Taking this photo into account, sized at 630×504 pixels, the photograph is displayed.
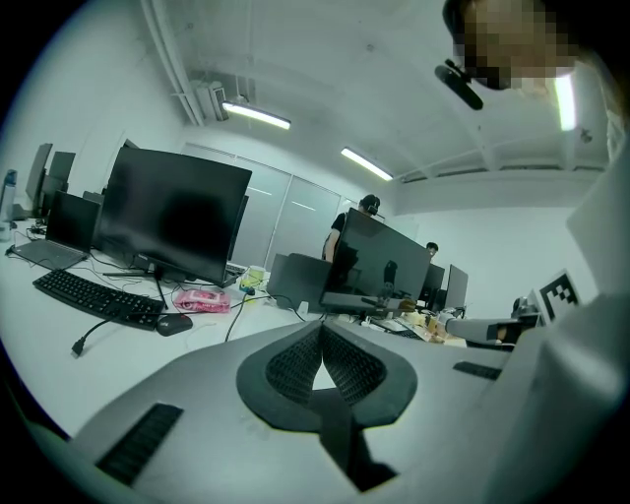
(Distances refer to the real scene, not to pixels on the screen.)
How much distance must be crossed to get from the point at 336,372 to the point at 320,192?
322.5cm

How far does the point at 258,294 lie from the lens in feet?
2.048

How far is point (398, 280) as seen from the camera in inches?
24.78

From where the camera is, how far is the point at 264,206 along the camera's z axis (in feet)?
8.826

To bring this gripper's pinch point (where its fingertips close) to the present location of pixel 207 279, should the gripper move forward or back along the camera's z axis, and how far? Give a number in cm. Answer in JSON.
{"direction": "forward", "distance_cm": 27.9}

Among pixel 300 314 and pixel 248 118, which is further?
pixel 248 118

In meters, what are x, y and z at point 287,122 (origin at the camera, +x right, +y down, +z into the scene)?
(-0.473, -2.002, 1.872)

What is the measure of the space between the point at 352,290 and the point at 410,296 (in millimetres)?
404

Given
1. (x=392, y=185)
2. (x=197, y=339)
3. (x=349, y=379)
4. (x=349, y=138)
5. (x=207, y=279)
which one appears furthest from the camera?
(x=392, y=185)

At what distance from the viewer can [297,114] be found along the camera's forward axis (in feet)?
7.917

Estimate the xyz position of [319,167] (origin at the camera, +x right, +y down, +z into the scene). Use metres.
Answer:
(0.026, -1.775, 2.944)

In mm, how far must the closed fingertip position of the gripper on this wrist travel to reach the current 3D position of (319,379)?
300

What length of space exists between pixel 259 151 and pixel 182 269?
3.034 metres

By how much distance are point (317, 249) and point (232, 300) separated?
2.672 metres

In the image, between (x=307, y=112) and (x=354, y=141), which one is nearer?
(x=307, y=112)

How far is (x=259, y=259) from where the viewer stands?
9.138ft

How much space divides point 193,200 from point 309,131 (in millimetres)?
3459

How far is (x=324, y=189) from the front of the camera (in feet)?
10.022

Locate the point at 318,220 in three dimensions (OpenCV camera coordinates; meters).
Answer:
(0.005, -0.641, 3.085)

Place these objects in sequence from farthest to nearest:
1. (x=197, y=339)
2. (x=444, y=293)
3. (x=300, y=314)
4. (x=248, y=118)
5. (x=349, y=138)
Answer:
(x=349, y=138)
(x=248, y=118)
(x=444, y=293)
(x=300, y=314)
(x=197, y=339)

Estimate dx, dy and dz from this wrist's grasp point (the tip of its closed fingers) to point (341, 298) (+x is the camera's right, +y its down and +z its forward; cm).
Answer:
(7.6, 12.5, 41.6)

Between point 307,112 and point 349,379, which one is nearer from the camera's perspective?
point 349,379

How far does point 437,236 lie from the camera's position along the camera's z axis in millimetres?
2540

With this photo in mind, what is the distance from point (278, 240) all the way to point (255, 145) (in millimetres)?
1995

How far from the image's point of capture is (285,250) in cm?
293.8

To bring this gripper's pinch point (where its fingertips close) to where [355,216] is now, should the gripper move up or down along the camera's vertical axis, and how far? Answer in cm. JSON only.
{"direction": "up", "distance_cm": 17.2}

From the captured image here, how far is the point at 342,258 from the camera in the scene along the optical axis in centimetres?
50.0
